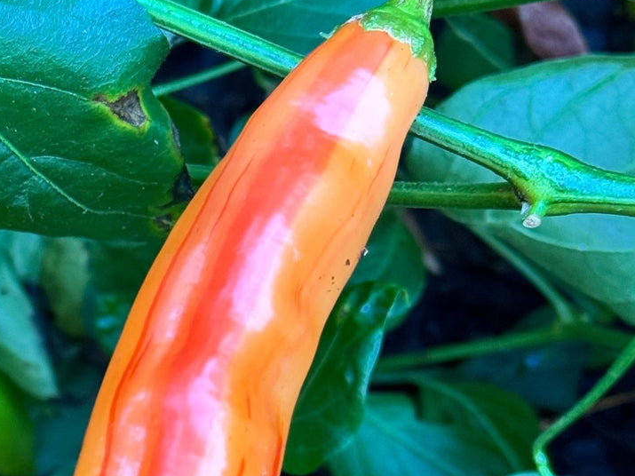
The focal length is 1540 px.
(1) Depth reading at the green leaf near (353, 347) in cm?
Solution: about 27.3 cm
